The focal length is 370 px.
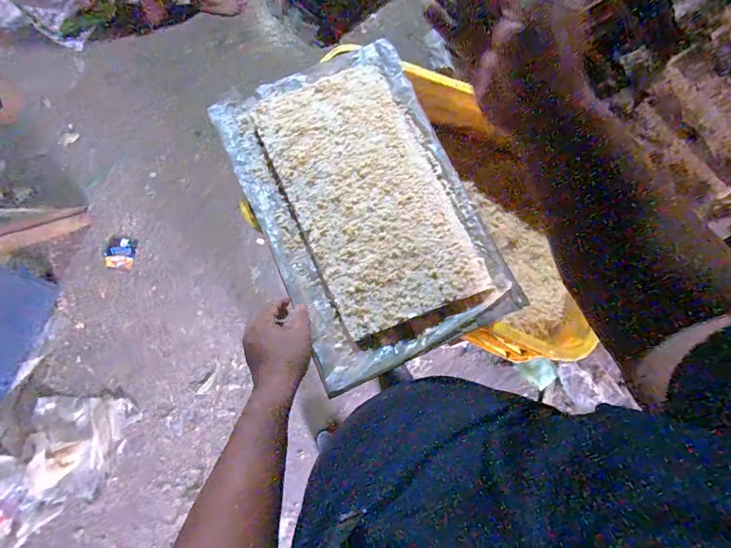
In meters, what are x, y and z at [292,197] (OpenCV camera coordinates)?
(-0.113, -0.120, 0.583)

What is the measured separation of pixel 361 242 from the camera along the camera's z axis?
0.548 metres

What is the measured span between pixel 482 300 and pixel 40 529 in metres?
1.543

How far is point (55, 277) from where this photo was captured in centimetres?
138.6

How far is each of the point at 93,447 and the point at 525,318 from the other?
4.710ft

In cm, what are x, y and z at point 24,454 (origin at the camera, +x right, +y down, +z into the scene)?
(-113.0, 59.9, 124.0)

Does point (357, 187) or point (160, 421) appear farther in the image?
point (160, 421)

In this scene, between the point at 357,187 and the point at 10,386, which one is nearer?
the point at 357,187

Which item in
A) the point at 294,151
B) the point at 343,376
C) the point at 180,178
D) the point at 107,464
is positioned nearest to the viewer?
the point at 343,376

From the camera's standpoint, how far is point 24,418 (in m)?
1.307

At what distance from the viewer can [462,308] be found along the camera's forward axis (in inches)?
22.17

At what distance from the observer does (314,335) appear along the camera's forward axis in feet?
1.782

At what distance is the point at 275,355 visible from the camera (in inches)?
17.92

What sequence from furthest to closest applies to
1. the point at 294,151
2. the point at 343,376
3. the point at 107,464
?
the point at 107,464, the point at 294,151, the point at 343,376

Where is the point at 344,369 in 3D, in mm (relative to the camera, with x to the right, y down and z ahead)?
(-30, 136, 532)

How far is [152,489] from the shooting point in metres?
1.265

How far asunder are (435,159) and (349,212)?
175 millimetres

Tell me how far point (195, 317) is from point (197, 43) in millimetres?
1387

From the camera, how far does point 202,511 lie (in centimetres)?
35.1

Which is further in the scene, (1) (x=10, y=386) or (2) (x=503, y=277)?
(1) (x=10, y=386)

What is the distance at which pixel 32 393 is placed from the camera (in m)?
1.309

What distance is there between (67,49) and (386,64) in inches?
70.27

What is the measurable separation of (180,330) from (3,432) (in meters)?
0.637
